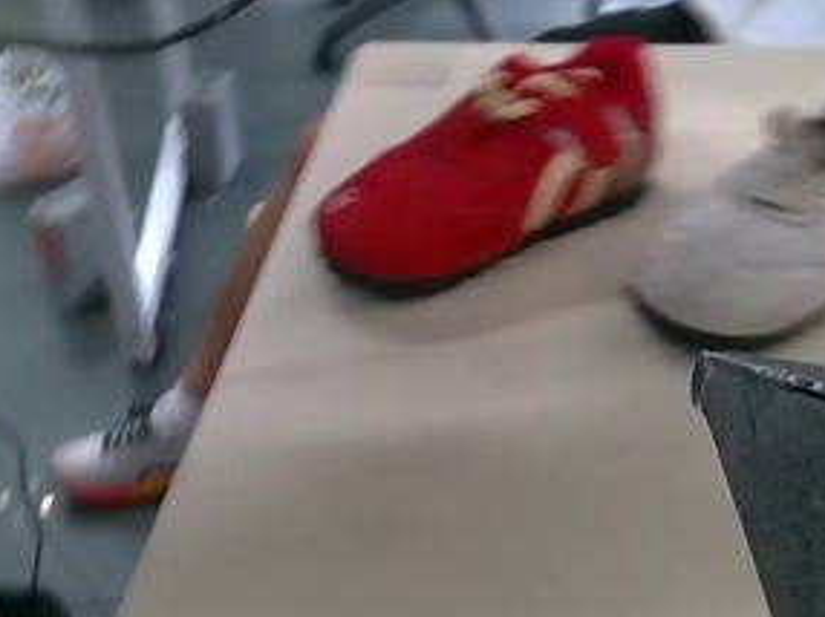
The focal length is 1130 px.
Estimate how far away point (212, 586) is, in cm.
35.8
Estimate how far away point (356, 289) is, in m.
0.473
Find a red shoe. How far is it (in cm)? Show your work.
Pixel: (546, 151)
Endpoints: (321, 243), (653, 95)
Apparent size = sqrt((653 - 321)^2 + (243 - 95)^2) = 363 px
True size ≈ 15.2 cm
Depth = focal length * true size / apparent size = 1130 * 15.2 / 363 = 47.3 cm
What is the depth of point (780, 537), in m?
0.090
